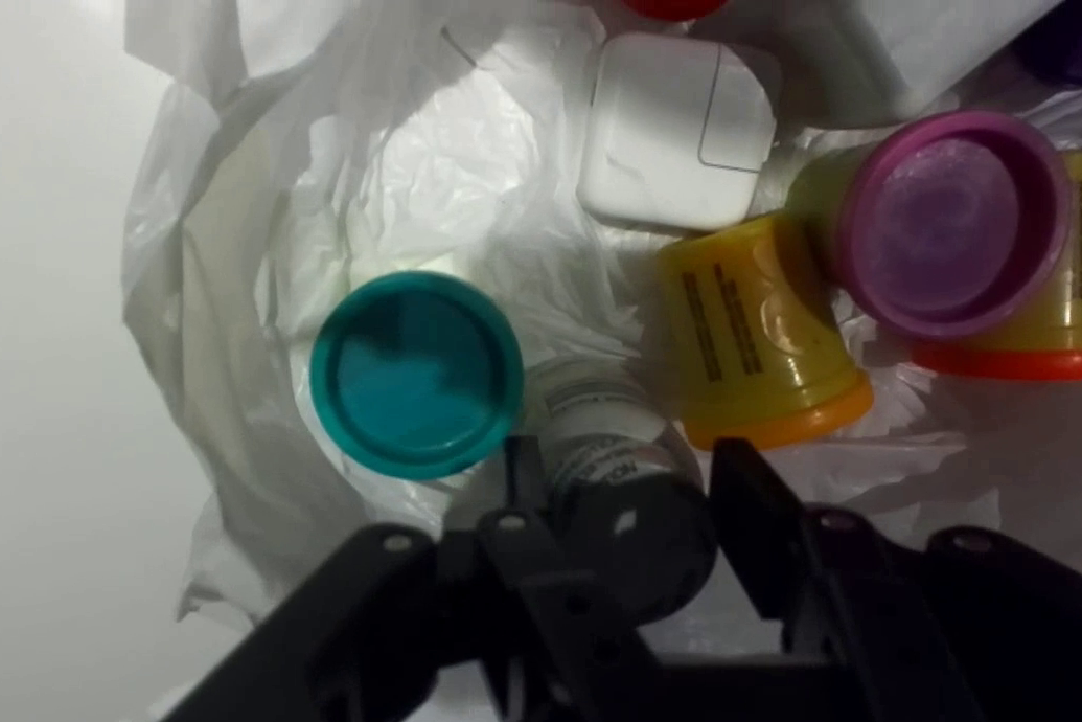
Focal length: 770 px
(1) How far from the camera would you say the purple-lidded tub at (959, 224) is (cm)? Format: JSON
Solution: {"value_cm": 17.7}
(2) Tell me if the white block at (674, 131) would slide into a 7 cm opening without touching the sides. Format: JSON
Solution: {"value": true}
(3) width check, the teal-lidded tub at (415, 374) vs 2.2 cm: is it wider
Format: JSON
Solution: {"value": true}
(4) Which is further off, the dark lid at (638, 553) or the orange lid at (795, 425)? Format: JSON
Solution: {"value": "orange lid"}
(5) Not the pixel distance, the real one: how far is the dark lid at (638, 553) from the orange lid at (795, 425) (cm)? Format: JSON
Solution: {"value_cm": 6.2}
